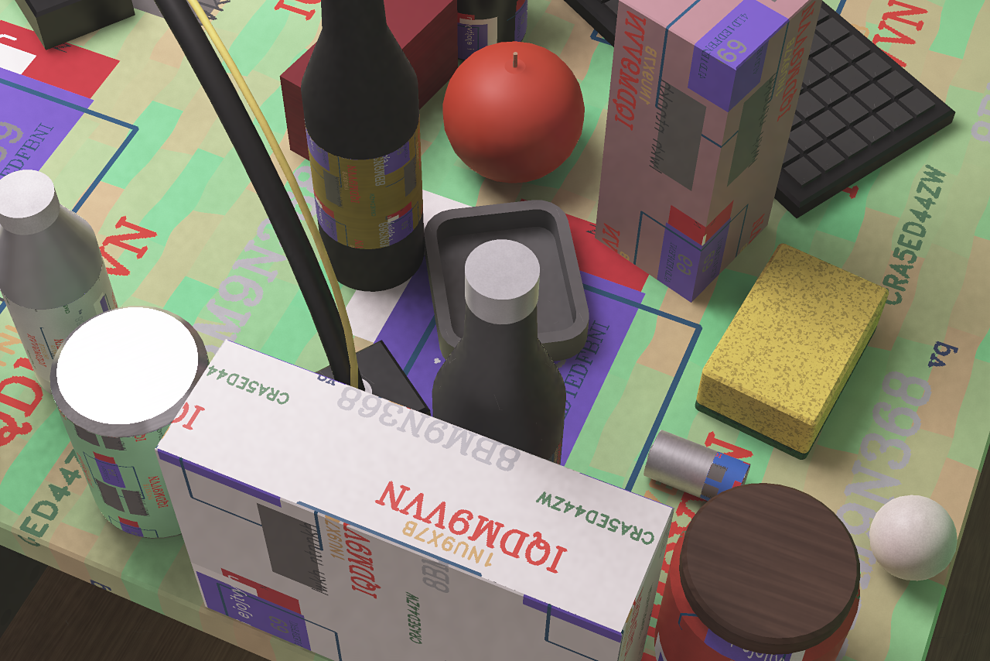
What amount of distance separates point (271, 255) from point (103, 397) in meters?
0.21

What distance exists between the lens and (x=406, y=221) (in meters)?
0.87

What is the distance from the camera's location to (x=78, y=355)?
29.63 inches

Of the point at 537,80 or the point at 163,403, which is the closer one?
the point at 163,403

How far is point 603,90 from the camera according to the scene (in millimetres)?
1003

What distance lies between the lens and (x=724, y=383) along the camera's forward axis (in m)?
0.84

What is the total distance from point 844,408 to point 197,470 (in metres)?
0.38

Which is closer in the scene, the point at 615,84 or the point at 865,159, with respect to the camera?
the point at 615,84

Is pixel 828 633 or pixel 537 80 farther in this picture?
pixel 537 80

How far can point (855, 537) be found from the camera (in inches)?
32.51

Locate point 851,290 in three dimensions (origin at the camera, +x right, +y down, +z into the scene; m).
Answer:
(0.194, -0.022, 0.869)

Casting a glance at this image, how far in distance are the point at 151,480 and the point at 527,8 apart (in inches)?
17.24

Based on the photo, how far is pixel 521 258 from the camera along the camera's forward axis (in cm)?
63.6

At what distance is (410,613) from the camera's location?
69.6 cm

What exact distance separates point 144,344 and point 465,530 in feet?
0.66

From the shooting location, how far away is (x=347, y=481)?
0.66 metres

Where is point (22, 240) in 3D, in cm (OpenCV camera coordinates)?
(-22.9, -4.4, 77.1)

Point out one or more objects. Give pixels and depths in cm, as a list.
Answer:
- battery [693,467]: 82.0 cm
- ball [913,537]: 78.1 cm
